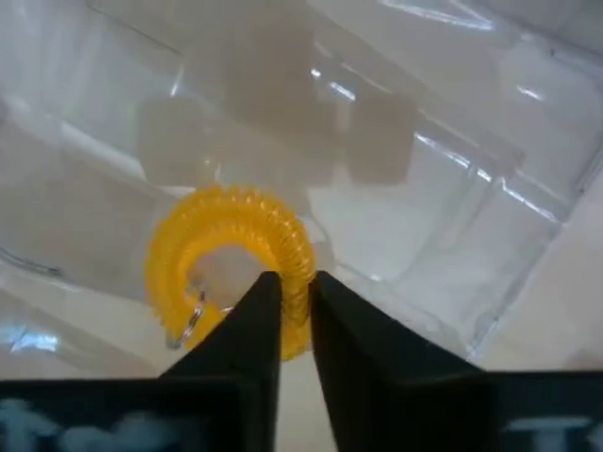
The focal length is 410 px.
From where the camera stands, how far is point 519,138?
0.165 meters

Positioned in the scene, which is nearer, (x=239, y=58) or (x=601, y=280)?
(x=239, y=58)

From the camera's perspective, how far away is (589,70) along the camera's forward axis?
0.158 m

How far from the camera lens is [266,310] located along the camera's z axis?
0.081m

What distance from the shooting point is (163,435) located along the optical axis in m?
0.036

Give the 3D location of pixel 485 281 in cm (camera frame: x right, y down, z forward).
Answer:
(8.0, 2.4, 18.7)

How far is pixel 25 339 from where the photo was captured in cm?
17.7

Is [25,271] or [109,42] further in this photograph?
[25,271]

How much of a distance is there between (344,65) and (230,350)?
0.117 meters

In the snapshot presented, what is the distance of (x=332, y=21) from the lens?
14.3 cm

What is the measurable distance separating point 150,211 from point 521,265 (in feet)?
0.524

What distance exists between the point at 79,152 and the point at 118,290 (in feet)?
0.202

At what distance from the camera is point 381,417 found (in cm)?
6.2

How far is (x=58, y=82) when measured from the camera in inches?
5.48

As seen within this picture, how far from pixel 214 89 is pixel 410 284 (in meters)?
0.115

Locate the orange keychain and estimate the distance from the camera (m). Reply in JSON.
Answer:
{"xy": [228, 271], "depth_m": 0.172}

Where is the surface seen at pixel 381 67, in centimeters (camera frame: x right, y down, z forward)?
(2.8, -5.7, 15.0)

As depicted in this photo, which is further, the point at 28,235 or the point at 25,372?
the point at 25,372
